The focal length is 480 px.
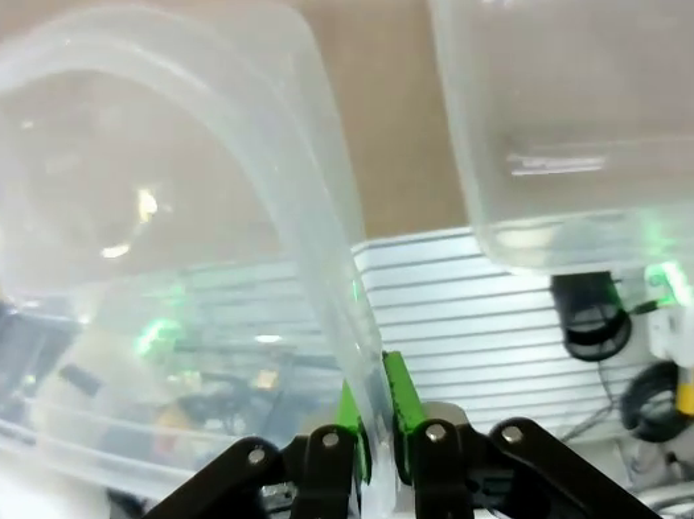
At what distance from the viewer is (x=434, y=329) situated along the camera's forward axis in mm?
628

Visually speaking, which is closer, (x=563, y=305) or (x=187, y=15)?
(x=187, y=15)

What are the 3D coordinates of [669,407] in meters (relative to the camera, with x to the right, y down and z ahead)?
(0.488, 0.222, 0.591)

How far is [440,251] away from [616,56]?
12.75 inches

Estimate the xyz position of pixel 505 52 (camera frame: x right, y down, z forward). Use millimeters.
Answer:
(111, -147, 307)

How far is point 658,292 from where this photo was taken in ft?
1.578

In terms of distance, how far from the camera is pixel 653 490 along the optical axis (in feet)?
1.982

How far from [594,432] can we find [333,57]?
2.239 ft

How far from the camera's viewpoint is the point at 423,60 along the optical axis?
322 millimetres

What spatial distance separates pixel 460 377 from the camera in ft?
2.179

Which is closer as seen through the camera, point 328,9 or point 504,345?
point 328,9

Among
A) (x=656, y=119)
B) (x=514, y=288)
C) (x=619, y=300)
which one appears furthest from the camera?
(x=514, y=288)

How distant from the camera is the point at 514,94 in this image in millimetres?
322

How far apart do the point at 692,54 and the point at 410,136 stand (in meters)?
0.233

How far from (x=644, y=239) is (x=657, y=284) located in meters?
0.178

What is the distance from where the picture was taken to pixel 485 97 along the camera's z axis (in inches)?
12.87

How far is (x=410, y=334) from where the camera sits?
0.639 m

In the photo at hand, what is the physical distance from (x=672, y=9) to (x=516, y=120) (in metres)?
0.154

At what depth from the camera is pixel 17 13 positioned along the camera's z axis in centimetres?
34.4

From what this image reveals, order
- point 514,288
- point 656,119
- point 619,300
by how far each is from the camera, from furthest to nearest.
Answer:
point 514,288, point 619,300, point 656,119

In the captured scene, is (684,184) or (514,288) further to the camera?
(514,288)

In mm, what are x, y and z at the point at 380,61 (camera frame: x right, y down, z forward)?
(23, -144, 329)

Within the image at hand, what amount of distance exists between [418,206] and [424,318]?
10.60 inches
